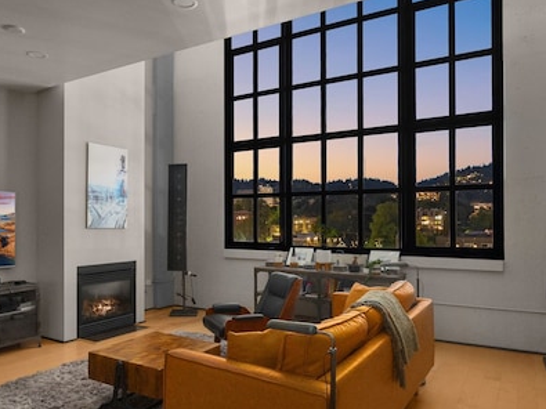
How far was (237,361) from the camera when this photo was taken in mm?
2099

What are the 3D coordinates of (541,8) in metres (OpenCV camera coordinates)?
(2.76, -2.01, 4.66)

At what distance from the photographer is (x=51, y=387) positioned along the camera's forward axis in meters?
3.39

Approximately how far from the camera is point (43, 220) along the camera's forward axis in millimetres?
4974

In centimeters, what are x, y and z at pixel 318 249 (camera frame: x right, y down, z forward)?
(60, 60, 577)

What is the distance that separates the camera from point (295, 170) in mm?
6295

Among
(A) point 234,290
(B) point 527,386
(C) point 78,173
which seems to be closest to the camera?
(B) point 527,386

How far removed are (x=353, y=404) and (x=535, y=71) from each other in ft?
14.0

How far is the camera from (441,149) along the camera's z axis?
5.28 m

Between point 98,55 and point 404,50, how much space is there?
3.60 meters

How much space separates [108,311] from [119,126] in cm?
232

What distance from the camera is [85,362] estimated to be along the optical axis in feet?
13.1

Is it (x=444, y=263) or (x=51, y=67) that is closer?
(x=51, y=67)

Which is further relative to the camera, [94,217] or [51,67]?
[94,217]

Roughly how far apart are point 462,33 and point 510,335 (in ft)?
11.2

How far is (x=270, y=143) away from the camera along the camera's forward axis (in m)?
6.44

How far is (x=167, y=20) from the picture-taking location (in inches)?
130

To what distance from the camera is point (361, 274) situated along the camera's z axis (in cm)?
502

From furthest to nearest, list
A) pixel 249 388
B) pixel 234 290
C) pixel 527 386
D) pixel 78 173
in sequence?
pixel 234 290, pixel 78 173, pixel 527 386, pixel 249 388

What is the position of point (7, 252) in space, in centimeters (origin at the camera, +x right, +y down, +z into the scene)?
(-293, 53, 467)

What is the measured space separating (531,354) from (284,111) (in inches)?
168

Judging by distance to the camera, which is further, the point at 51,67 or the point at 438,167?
the point at 438,167

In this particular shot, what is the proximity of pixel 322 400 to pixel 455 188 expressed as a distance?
4034mm
